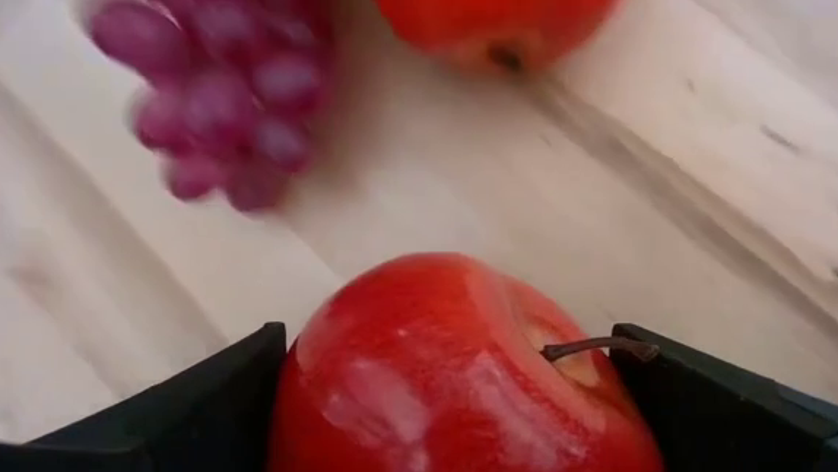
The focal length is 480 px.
Suppose a radar at the camera lens pinged once. Would the echo off the red apple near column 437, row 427 arrive before the echo off the red fruit near column 508, row 32? Format: JSON
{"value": "yes"}

In a re-render with exponential distance fog, which would show stronger contrast, the red apple or the red fruit near column 508, row 32? Format: JSON
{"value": "the red apple"}

If pixels are streamed from the bottom row upward, does the red fruit near column 508, row 32 arrive after the red apple? Format: JSON
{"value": "yes"}

